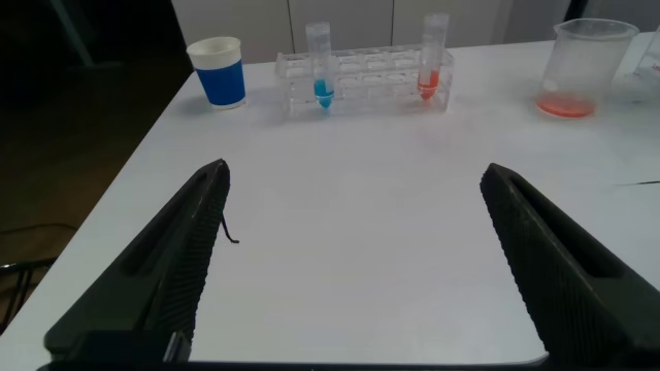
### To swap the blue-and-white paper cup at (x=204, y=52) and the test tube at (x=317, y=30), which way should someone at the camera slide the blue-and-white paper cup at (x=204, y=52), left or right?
right

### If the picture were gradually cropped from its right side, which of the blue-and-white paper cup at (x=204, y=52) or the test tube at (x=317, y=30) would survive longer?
the blue-and-white paper cup

